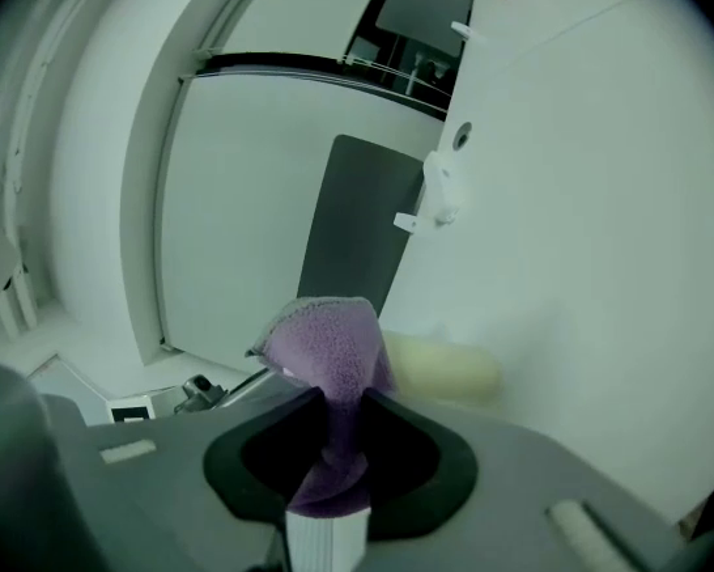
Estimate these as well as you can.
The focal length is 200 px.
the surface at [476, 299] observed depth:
9 in
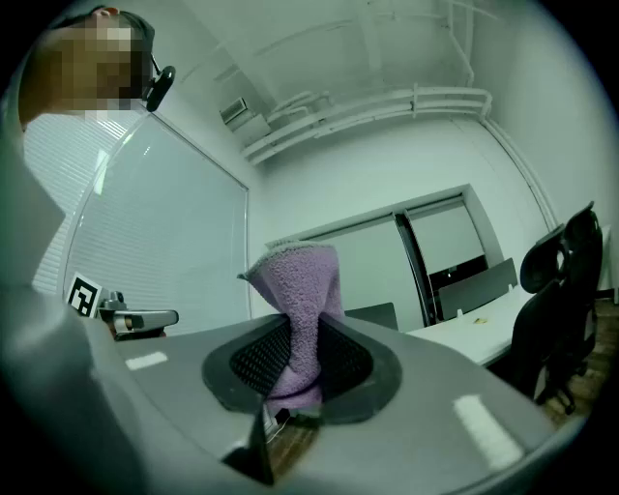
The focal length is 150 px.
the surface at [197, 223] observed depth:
36 in
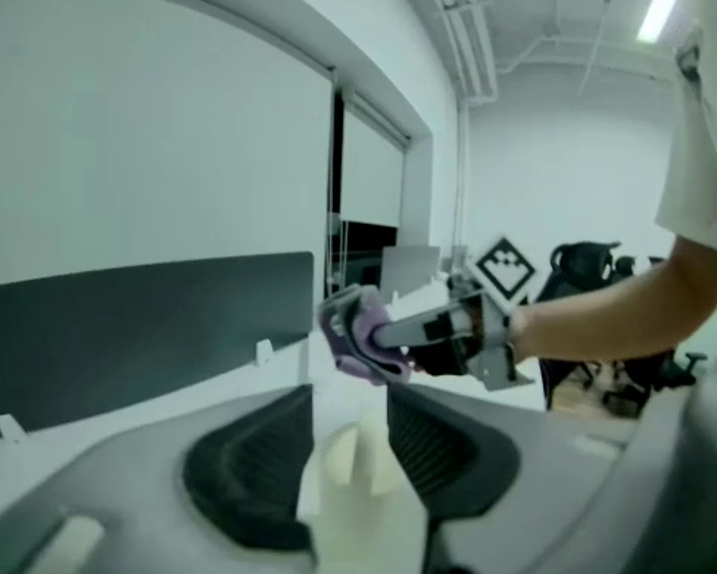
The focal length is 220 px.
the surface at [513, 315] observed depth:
8 in
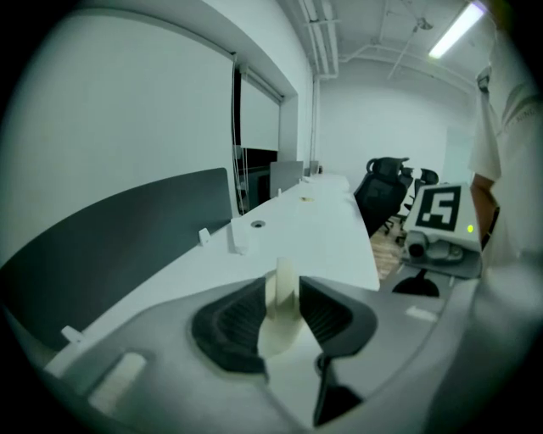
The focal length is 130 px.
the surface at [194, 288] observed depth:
11 in
